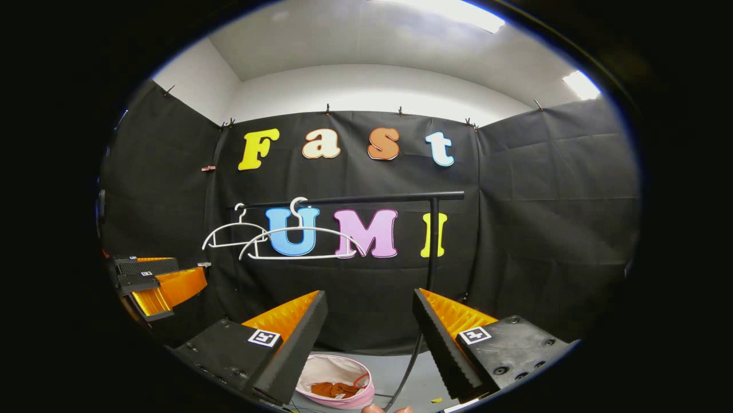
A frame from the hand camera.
<question>From this vantage point, how far off is the spot at pixel x=295, y=281? [mm] Use a full sentence.</question>
<answer>The depth of the spot at pixel x=295, y=281 is 976 millimeters.</answer>
<question>Estimate how far from the lens the spot at pixel x=467, y=186 is. [mm] Use a full sentence.</question>
<answer>Along the camera's viewing axis, the spot at pixel x=467, y=186 is 1104 millimeters out.</answer>
<question>Is the spot at pixel x=440, y=85 farther from the camera than the spot at pixel x=320, y=238?</question>
<answer>yes</answer>
<question>i need the depth for the spot at pixel x=334, y=340
[mm] Use a full sentence.</question>
<answer>From the lens, the spot at pixel x=334, y=340 is about 952 millimeters away.</answer>
<question>What's the camera's distance to the spot at pixel x=448, y=285? [mm] Use a full sentence.</question>
<answer>From where the picture was taken, the spot at pixel x=448, y=285 is about 1038 millimeters away.</answer>
<question>how far between the spot at pixel x=334, y=340 and the spot at pixel x=448, y=285
[mm] Use a full sentence.</question>
<answer>The distance separating the spot at pixel x=334, y=340 and the spot at pixel x=448, y=285 is roughly 891 millimeters.</answer>
